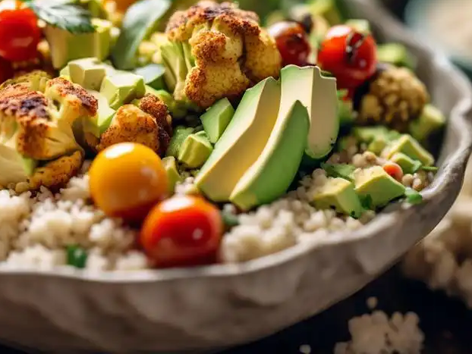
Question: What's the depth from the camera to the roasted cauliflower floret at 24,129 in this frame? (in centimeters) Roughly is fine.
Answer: 39 centimeters

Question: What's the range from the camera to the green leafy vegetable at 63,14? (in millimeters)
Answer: 437 millimeters

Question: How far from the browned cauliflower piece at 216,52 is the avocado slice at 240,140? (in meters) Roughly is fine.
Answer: 0.04 meters

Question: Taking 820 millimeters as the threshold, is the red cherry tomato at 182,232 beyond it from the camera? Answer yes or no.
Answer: no

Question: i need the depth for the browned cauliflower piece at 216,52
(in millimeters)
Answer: 411 millimeters

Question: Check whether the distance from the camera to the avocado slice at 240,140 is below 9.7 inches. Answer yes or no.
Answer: no

